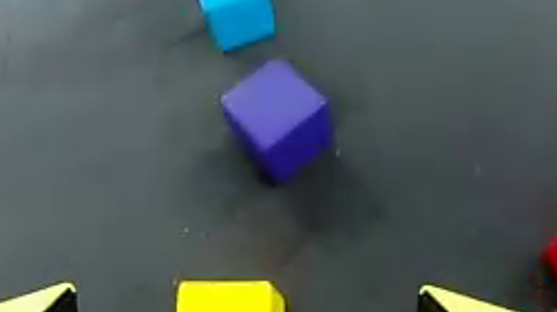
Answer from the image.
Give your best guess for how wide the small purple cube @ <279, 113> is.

I'd estimate 3.3 centimeters.

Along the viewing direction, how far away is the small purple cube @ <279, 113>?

17.0 centimeters.

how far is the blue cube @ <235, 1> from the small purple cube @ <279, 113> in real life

They're about 6.5 centimeters apart.

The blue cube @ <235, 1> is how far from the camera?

Close to 20.6 centimeters.

